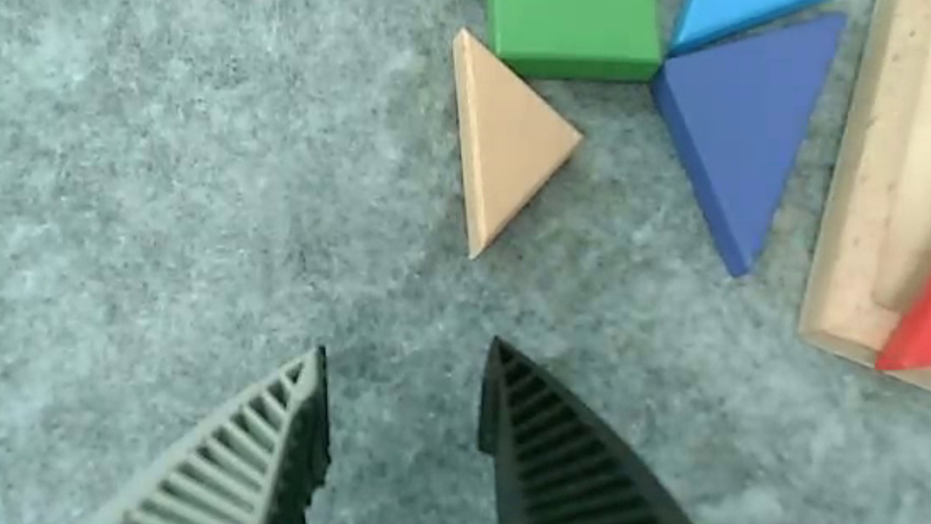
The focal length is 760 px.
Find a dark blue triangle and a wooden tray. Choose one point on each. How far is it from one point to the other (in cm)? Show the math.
Dark blue triangle: at (736, 100), depth ~ 16.2 cm
Wooden tray: at (891, 216), depth ~ 16.0 cm
Difference in the image plane ~ 4.0 cm
Depth difference = 16.2 - 16.0 = 0.2 cm
Straight-line distance = sqrt(difference in the image plane**2 + depth difference**2) = sqrt(4.0**2 + 0.2**2) = 4.0 cm
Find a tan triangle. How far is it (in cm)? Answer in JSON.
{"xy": [518, 139], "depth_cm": 15.3}
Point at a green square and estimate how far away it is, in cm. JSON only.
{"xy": [574, 11], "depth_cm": 16.1}
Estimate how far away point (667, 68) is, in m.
0.163
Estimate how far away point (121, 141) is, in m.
0.155
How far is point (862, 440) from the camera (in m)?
0.157
